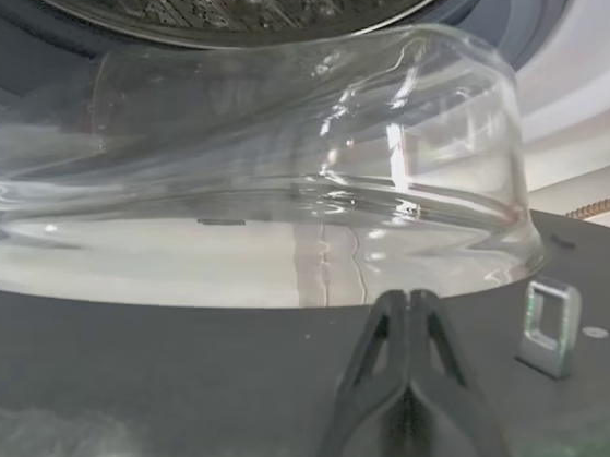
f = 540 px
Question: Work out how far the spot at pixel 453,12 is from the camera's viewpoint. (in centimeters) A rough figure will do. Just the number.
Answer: 39

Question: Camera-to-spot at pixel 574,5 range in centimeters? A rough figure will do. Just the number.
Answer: 27

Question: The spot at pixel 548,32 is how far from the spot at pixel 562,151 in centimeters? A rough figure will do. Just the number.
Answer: 21

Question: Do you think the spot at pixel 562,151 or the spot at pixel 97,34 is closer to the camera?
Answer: spot at pixel 97,34

